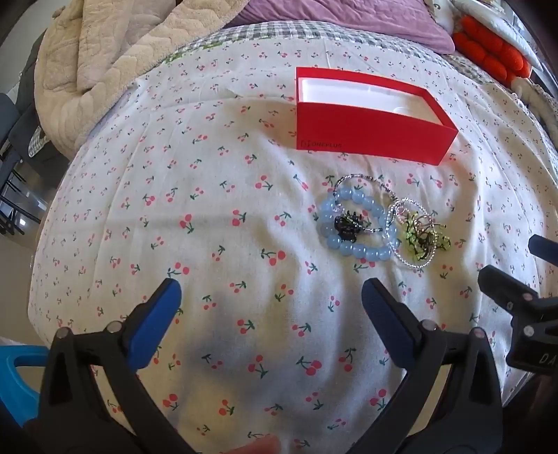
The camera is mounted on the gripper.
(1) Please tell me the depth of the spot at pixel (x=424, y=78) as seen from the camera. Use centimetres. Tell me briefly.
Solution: Maybe 28.1 centimeters.
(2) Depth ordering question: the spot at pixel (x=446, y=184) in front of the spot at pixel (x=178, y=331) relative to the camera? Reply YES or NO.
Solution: NO
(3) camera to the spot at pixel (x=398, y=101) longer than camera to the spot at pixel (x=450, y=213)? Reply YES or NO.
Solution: YES
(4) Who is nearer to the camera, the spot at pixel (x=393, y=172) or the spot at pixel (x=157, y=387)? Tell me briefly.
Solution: The spot at pixel (x=157, y=387).
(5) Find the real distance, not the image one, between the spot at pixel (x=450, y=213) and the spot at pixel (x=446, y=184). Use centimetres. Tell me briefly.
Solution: I'd say 3.8 centimeters.
